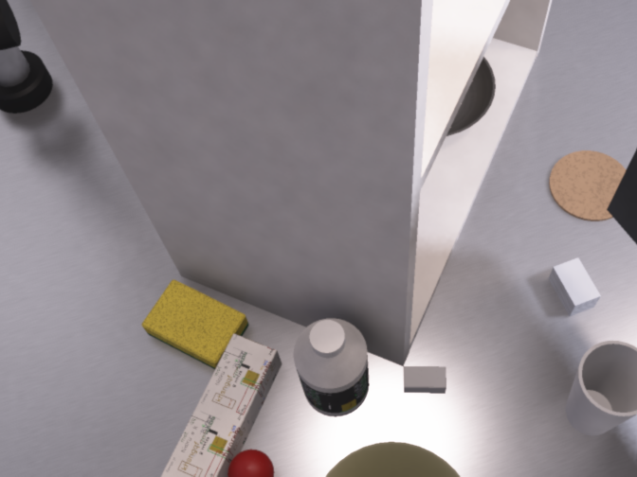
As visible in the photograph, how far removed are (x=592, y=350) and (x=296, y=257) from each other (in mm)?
270

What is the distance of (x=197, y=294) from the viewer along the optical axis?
81.9 cm

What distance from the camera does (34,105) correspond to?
3.205ft

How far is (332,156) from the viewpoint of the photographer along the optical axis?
500mm

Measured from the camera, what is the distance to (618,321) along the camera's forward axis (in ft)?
2.612

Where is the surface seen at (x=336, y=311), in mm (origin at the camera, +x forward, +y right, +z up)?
(742, 17, -69)

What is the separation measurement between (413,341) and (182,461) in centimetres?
25.5

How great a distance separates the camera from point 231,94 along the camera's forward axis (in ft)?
1.607

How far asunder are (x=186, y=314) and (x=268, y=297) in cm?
8.9

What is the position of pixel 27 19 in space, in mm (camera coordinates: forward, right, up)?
(1057, -383, 289)

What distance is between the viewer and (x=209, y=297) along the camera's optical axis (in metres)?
0.818

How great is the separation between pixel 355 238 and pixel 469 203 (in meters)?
0.305

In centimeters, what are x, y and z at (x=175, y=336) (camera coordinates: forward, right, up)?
(80.0, -14.3, -9.9)

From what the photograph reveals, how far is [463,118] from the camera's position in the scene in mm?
899

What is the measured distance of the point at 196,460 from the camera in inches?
28.48

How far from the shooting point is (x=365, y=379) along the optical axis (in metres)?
0.732

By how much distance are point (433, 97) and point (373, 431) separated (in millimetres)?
365
